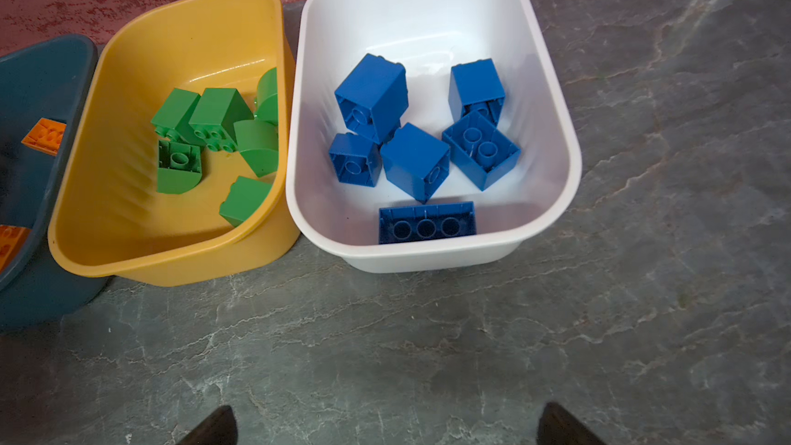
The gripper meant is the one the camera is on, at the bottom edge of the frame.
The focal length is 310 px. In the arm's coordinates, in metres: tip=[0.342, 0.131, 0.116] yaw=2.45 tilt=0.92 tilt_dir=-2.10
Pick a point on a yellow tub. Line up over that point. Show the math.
Yellow tub: at (138, 262)
Going straight down, the gripper lands at: (414, 413)
Offset right in the image: about -0.149 m
Offset up in the image: about 0.074 m
Image right, in the arm's axes = (cos(yaw), sin(yaw)) = (cos(2.45), sin(2.45)) = (-0.770, 0.638)
Image up, in the arm's axes = (-sin(yaw), cos(yaw)) = (-0.638, -0.770)
Move = offset right * image right + offset up * image up = -0.149 * (-0.770, 0.638) + 0.074 * (-0.638, -0.770) = (0.068, -0.152) m
New position = tip + move = (0.342, 0.131) + (0.068, -0.152) = (0.410, -0.021) m
Distance to move = sqrt(0.068^2 + (-0.152)^2) = 0.167 m
Lined up before the move (within 0.02 m)? 0.167 >= 0.02, so no
